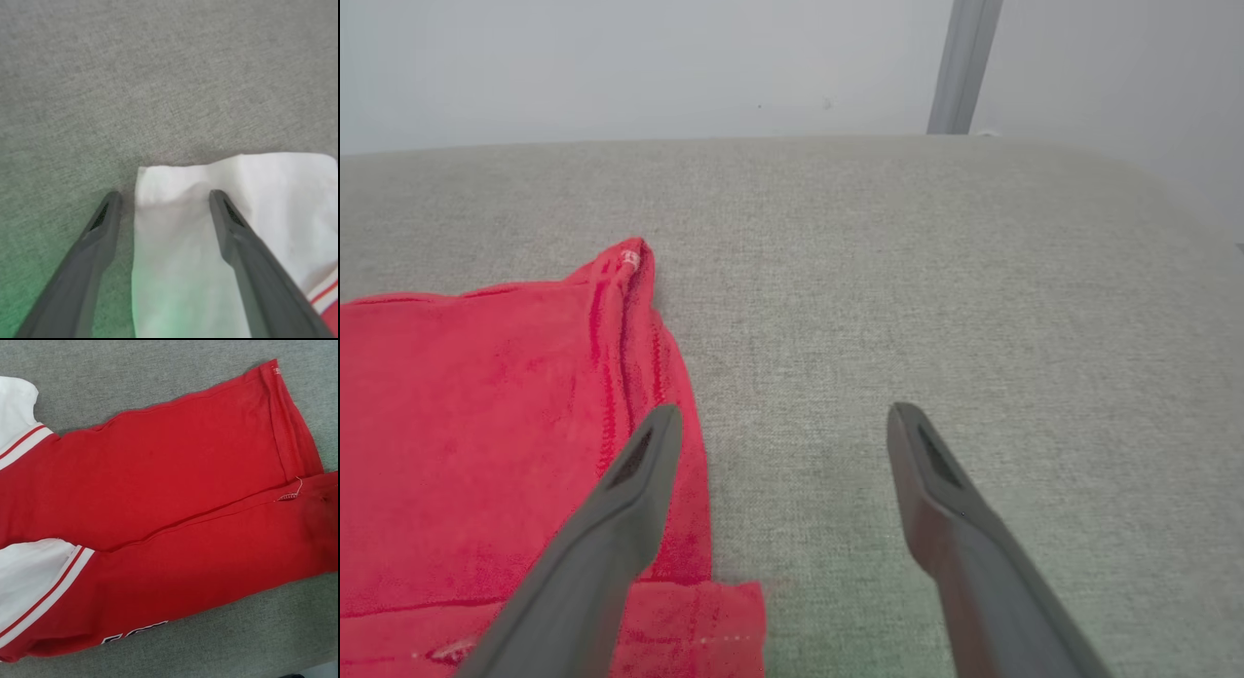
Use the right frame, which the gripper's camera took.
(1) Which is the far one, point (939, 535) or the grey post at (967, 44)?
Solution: The grey post at (967, 44) is the farther one.
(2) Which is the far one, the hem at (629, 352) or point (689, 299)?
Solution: Point (689, 299) is the farther one.
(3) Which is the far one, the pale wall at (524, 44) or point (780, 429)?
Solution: The pale wall at (524, 44) is the farther one.
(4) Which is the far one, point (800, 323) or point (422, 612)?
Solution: Point (800, 323) is the farther one.
